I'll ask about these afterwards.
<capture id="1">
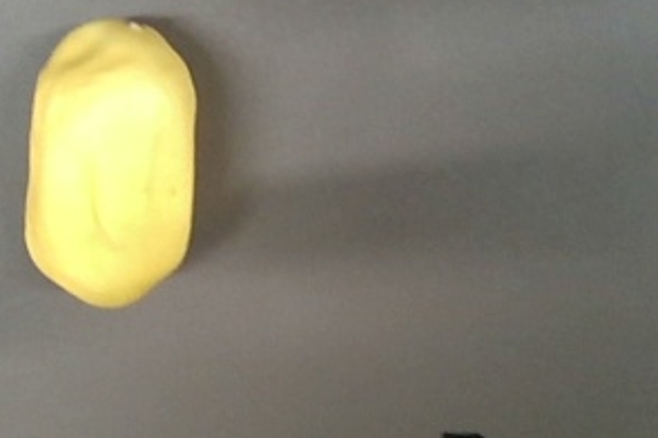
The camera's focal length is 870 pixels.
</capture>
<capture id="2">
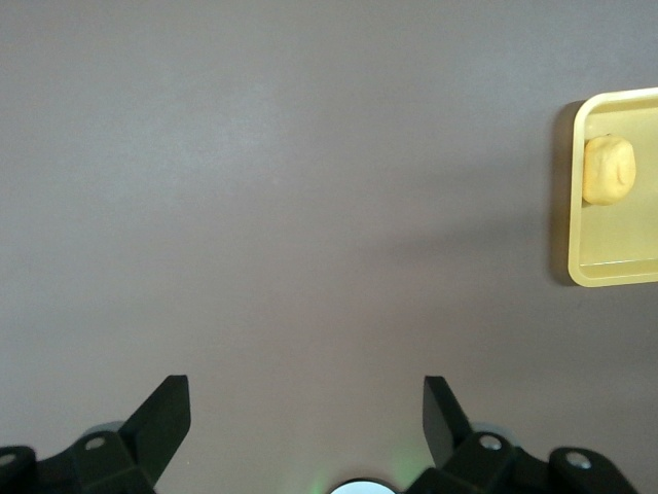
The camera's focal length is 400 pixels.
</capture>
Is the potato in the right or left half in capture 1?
Left.
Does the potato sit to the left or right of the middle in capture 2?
Right.
